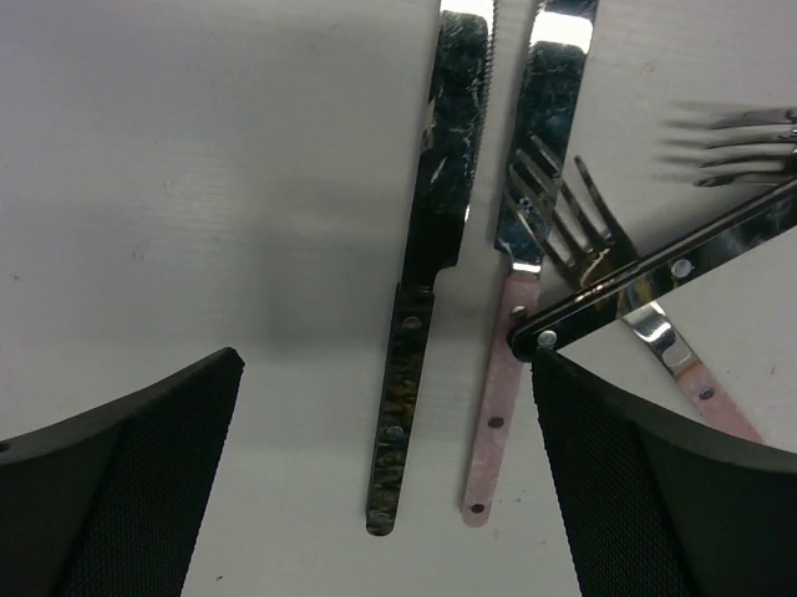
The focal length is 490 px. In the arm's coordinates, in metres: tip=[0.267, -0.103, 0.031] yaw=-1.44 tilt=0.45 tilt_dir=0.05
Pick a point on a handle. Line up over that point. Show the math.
Handle: at (414, 304)
Going straight down, the gripper lands at: (379, 342)
Error right in the picture: about 0.012 m
Error up in the picture: about 0.017 m
Picture right, in the arm's axes = (cos(yaw), sin(yaw)) = (cos(-1.44), sin(-1.44)) = (0.130, -0.991)
Picture up, in the arm's axes = (-sin(yaw), cos(yaw)) = (0.991, 0.130)
Move = error right * picture right + error up * picture up = 0.012 * (0.130, -0.991) + 0.017 * (0.991, 0.130) = (0.018, -0.010) m
Goal = tip + move = (0.267, -0.103) + (0.018, -0.010) = (0.285, -0.113) m
Distance to move = sqrt(0.018^2 + (-0.010)^2) = 0.021 m
Lined up before the move (within 0.02 m)? 0.021 >= 0.02, so no
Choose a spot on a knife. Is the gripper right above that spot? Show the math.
Knife: at (463, 52)
Going straight down, the gripper lands at: (379, 342)
Error right in the picture: about 0.024 m
Error up in the picture: about 0.092 m
Picture right, in the arm's axes = (cos(yaw), sin(yaw)) = (cos(-1.44), sin(-1.44)) = (0.130, -0.991)
Picture up, in the arm's axes = (-sin(yaw), cos(yaw)) = (0.991, 0.130)
Move = error right * picture right + error up * picture up = 0.024 * (0.130, -0.991) + 0.092 * (0.991, 0.130) = (0.094, -0.012) m
Goal = tip + move = (0.267, -0.103) + (0.094, -0.012) = (0.361, -0.115) m
Distance to move = sqrt(0.094^2 + (-0.012)^2) = 0.095 m
Lined up (within 0.02 m)? 0.095 >= 0.02, so no
